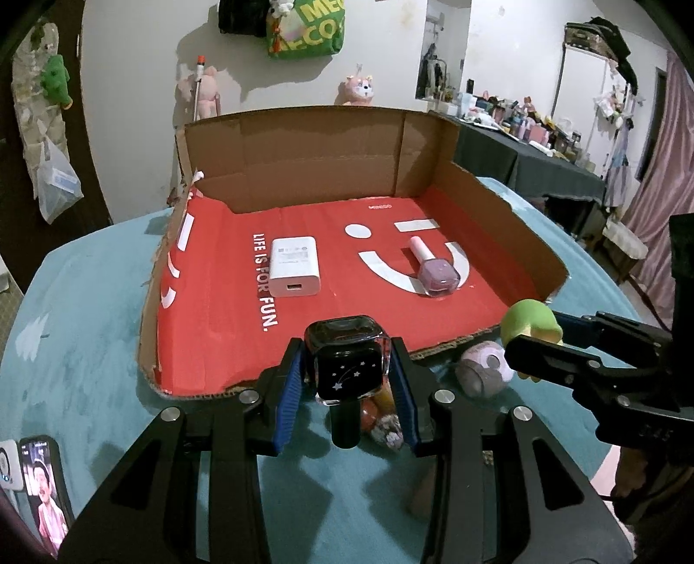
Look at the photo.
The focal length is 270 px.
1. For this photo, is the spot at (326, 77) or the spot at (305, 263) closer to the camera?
spot at (305, 263)
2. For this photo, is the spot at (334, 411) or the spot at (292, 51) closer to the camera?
spot at (334, 411)
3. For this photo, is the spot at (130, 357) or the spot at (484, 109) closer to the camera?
spot at (130, 357)
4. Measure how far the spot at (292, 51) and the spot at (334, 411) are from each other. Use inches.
47.1
